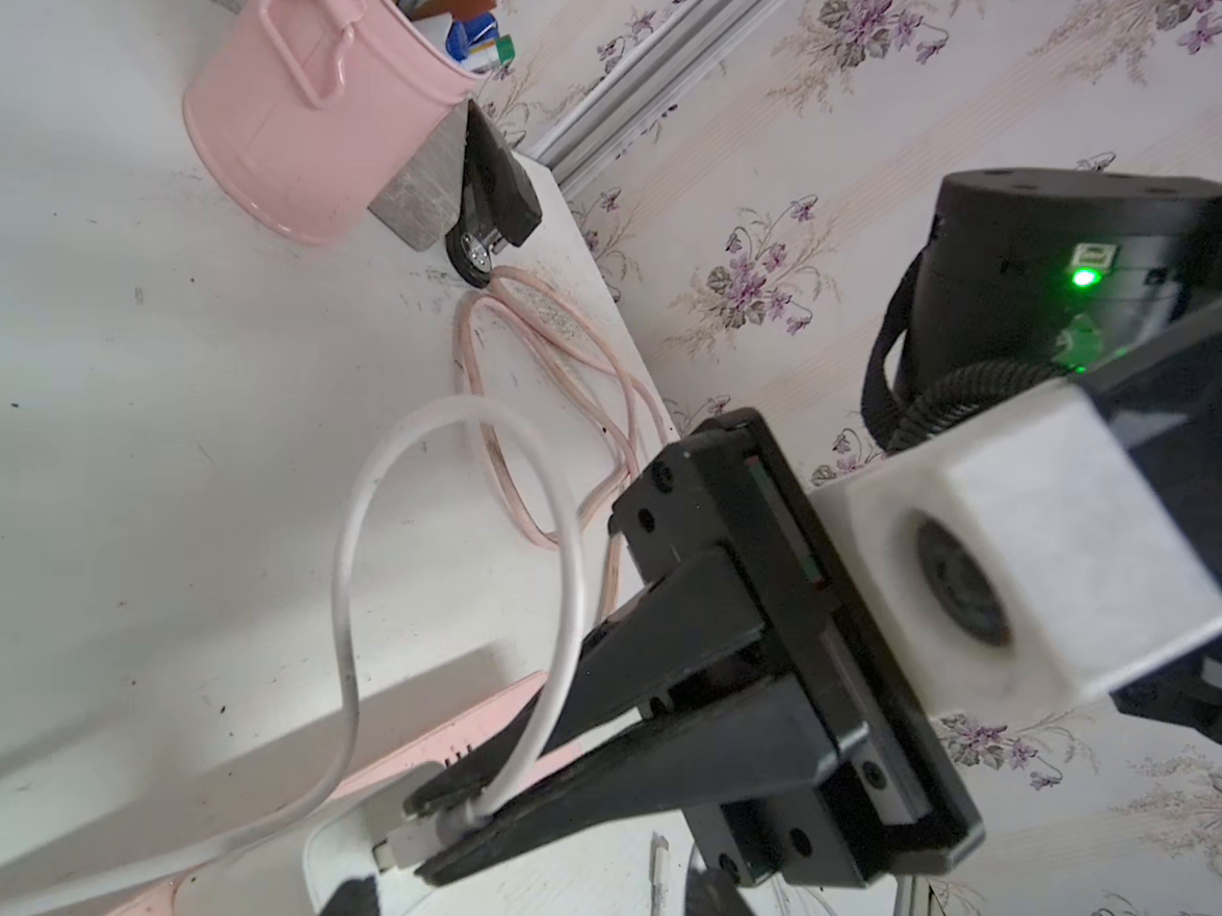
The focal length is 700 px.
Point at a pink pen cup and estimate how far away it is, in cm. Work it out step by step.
Position in the image: (326, 88)
Endpoints: (224, 188), (388, 0)
Apparent span = √((388 − 224)² + (188 − 0)²) = 249 px
Physical span ≈ 11.2 cm
Depth = focal length × physical span / apparent span = 700 × 11.2 / 249 = 31.5 cm
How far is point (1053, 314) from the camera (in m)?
0.164
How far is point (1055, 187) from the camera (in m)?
0.162
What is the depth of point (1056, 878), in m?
0.632
